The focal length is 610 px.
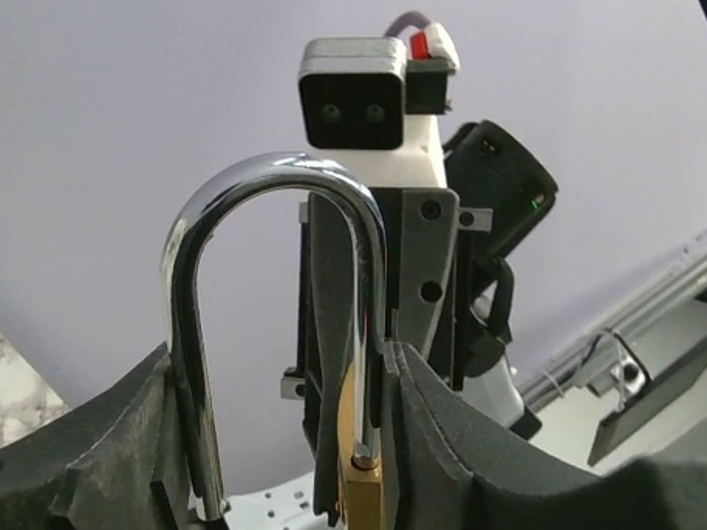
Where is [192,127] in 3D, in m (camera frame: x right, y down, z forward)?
(-0.191, -0.163, 0.710)

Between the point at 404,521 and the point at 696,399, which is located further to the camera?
the point at 696,399

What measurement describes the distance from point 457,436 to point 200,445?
6.4 cm

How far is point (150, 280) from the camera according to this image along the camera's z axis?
737mm

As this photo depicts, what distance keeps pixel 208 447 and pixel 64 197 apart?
657mm

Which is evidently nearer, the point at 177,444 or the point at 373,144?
the point at 177,444

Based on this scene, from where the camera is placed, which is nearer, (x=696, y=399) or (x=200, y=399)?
(x=200, y=399)

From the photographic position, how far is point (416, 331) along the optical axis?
8.59 inches

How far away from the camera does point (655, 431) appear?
112.19 inches

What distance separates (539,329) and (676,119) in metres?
0.33

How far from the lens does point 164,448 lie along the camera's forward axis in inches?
4.12

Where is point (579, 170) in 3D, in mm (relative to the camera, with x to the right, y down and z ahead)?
(292, -122, 804)

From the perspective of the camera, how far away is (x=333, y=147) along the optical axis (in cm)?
26.2

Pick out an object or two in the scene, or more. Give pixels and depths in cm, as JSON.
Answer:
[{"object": "chrome shackle", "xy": [266, 178], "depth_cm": 11.0}]

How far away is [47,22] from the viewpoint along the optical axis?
655mm

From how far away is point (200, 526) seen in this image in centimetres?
47.7

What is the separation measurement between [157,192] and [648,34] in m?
0.64

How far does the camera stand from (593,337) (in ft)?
2.66
